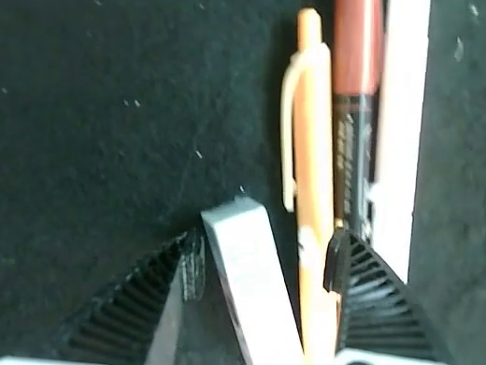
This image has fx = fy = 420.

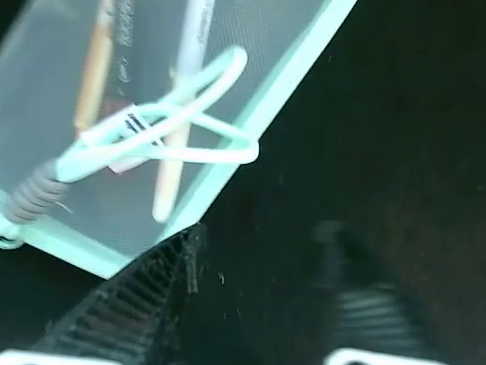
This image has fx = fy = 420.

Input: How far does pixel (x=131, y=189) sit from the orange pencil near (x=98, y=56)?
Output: About 0.075 m apart.
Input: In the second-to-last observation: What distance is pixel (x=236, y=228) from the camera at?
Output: I'd say 0.128 m.
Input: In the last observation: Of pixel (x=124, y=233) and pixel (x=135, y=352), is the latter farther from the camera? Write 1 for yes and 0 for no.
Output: 0
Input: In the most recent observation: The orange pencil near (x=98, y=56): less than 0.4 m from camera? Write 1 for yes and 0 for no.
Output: 1
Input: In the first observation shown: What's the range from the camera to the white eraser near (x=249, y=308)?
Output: Close to 0.134 m.
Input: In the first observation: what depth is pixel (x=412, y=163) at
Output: Somewhere near 0.154 m.
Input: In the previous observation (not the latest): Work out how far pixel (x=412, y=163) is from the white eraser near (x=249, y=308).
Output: Around 0.077 m, point to point.
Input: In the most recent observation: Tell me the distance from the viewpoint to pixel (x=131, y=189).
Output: About 0.239 m from the camera.
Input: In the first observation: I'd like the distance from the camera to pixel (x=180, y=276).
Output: Approximately 0.115 m.
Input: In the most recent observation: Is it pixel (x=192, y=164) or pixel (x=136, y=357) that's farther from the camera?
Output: That would be pixel (x=192, y=164).
